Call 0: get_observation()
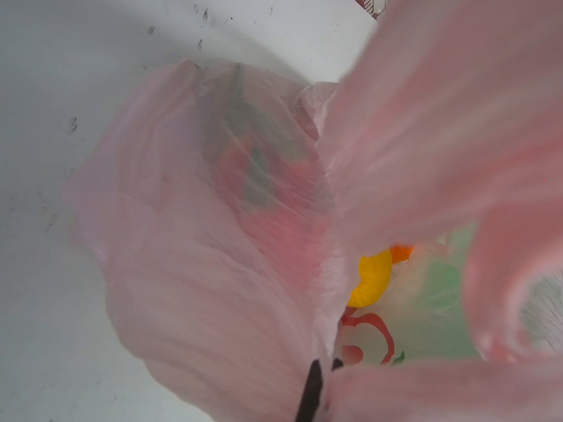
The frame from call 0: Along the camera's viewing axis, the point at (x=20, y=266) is 0.190 m out.
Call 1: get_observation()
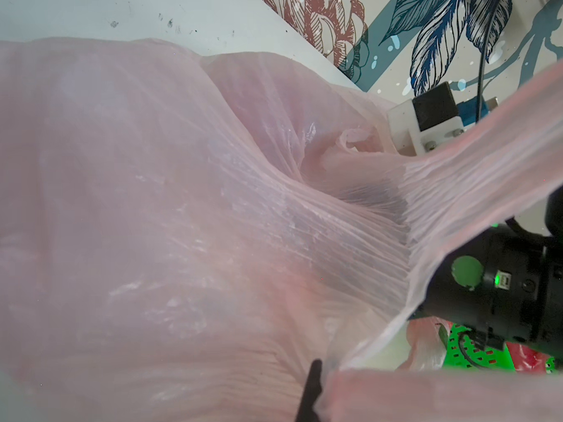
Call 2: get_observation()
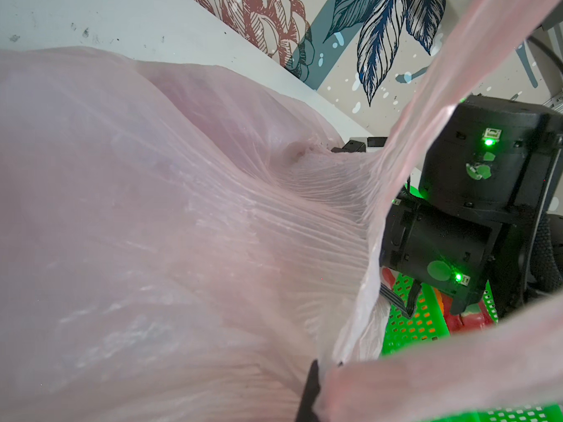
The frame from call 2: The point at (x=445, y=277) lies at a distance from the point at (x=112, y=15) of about 0.426 m.
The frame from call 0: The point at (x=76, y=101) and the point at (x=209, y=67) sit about 0.110 m from each other.
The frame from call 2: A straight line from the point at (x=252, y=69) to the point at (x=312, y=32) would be 0.159 m long.
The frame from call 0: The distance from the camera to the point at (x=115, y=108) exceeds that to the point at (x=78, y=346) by 0.047 m.
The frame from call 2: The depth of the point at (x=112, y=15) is 0.352 m.
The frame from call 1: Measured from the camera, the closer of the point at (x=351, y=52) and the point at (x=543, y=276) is the point at (x=543, y=276).
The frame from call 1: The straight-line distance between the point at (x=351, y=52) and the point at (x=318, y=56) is 0.081 m.
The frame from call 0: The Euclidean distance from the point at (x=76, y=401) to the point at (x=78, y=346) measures 0.028 m.
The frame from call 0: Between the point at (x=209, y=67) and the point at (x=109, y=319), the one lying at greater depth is the point at (x=209, y=67).
